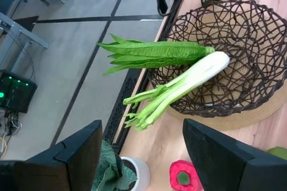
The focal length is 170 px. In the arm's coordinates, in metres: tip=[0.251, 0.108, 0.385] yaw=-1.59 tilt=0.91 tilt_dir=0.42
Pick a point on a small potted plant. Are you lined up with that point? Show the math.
Small potted plant: at (114, 170)
Where the gripper would land if it went straight down: (208, 166)
Gap right in the image ≈ -0.186 m
Gap up in the image ≈ -0.010 m
Image right, in the arm's axes = (cos(yaw), sin(yaw)) = (cos(-1.59), sin(-1.59)) = (-0.019, -1.000)
Image up, in the arm's axes = (-sin(yaw), cos(yaw)) = (1.000, -0.019)
Move = gap right · image right + gap up · image up = -0.186 · (-0.019, -1.000) + (-0.010) · (1.000, -0.019) = (-0.006, 0.186) m
Goal = tip + move = (0.251, 0.108) + (-0.006, 0.186) = (0.245, 0.294) m
Length of the move = √((-0.006)² + 0.186²) = 0.186 m
Lined up (within 0.02 m)? 0.186 ≥ 0.02, so no
